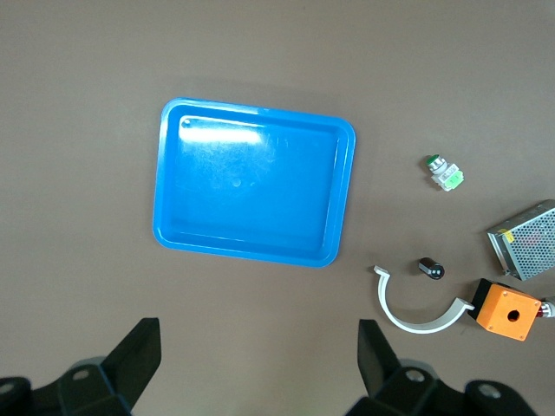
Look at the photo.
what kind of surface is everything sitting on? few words Plain, smooth grey-brown surface
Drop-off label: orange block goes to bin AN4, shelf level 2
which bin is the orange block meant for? The orange block goes to bin AN4.
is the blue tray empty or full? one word Empty
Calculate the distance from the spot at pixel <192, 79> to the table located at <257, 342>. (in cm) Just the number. 50.5
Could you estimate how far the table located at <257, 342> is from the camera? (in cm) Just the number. 65.7
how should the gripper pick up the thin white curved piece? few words Grip gently across its thin width
